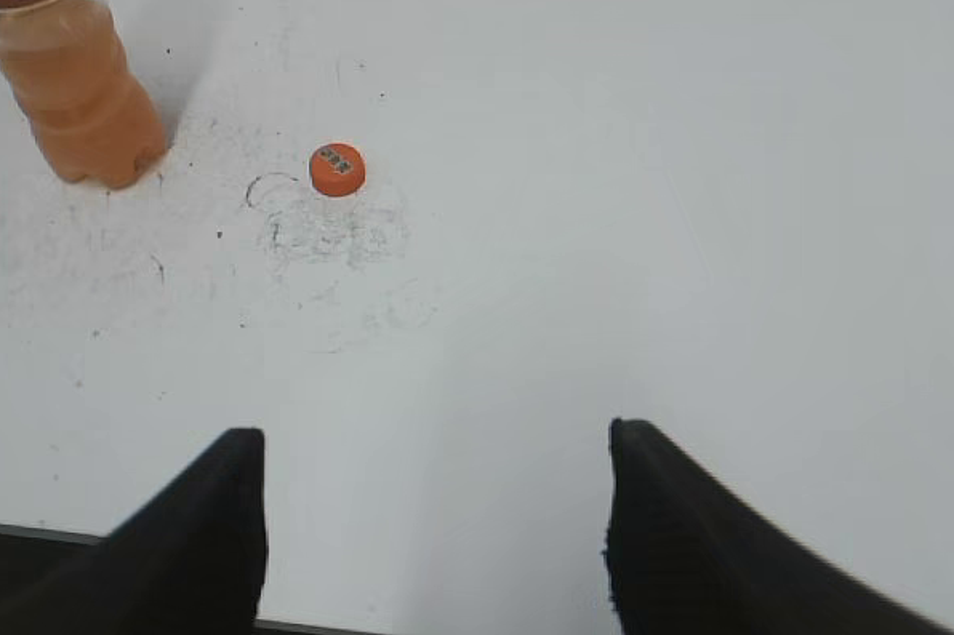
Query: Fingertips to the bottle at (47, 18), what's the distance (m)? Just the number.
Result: 0.332
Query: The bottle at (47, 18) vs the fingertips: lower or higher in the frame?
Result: higher
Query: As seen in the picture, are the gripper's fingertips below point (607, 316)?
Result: yes
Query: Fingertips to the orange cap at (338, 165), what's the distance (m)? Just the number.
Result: 0.320
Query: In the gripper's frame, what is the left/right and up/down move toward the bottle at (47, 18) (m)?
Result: 0.169 left / 0.051 up
